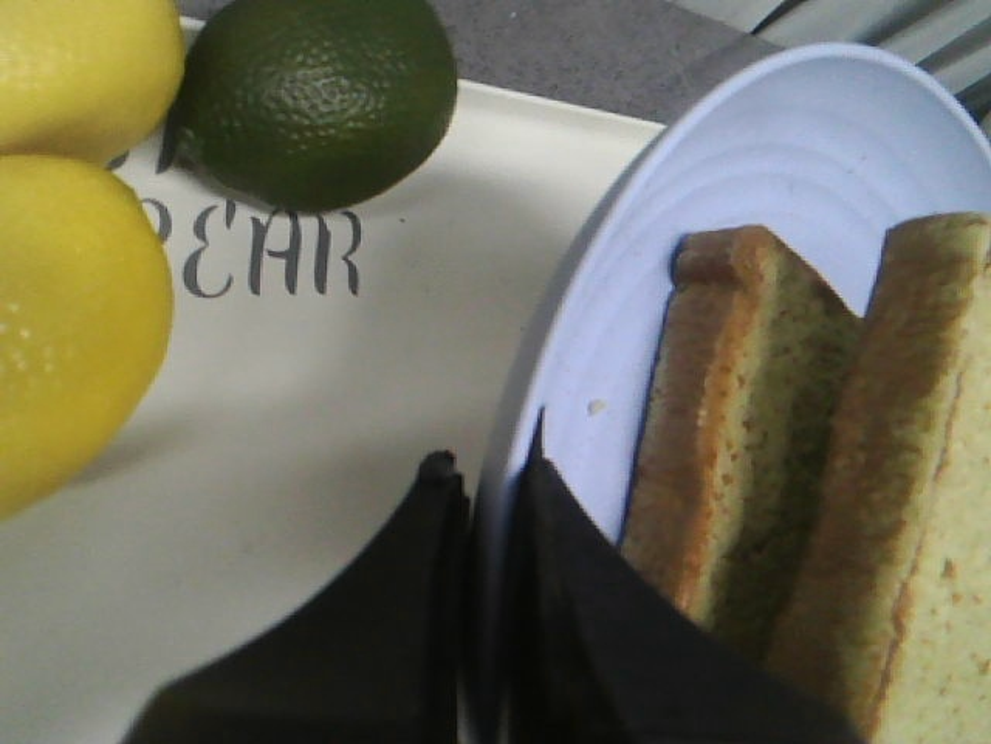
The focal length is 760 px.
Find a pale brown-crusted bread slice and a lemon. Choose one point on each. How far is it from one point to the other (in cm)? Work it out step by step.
Pale brown-crusted bread slice: at (883, 634), depth ~ 13.8 cm
Lemon: at (84, 267), depth ~ 15.4 cm
Difference across the image ~ 16.7 cm
Depth difference = 15.4 - 13.8 = 1.6 cm
Distance = sqrt(difference across the image**2 + depth difference**2) = sqrt(16.7**2 + 1.6**2) = 16.8 cm
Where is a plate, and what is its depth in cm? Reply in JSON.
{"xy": [318, 371], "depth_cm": 23.8}
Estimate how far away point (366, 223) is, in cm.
27.0
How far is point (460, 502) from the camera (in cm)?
11.4
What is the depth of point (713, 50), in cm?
50.9
